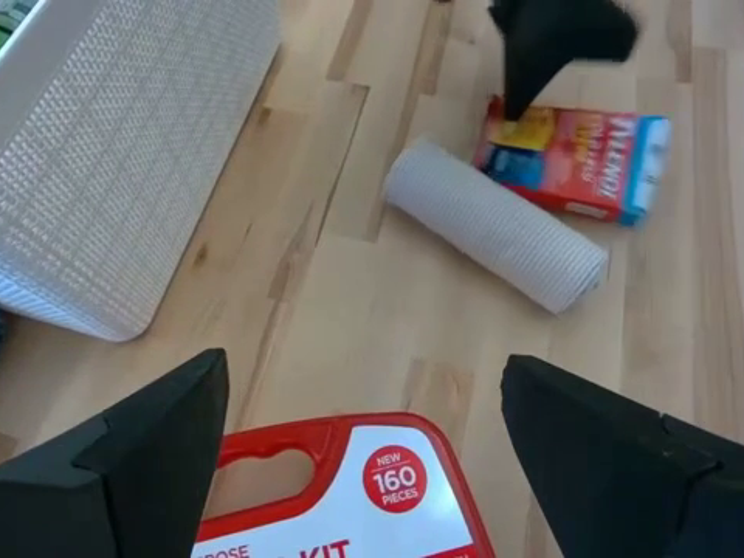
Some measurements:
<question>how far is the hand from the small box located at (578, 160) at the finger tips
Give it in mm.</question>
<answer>The small box located at (578, 160) sits 351 mm from the gripper's fingertips.</answer>
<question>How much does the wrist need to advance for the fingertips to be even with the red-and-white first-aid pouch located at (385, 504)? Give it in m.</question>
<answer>In the pointing direction, the distance still to close between the jaws and the red-and-white first-aid pouch located at (385, 504) is 0.094 m.</answer>
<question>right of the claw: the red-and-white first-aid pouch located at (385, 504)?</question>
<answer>Yes.</answer>
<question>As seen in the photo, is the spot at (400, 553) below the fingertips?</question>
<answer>Yes.</answer>
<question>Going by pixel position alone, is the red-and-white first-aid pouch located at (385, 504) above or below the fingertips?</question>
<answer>In the camera image, the red-and-white first-aid pouch located at (385, 504) is below the fingertips.</answer>
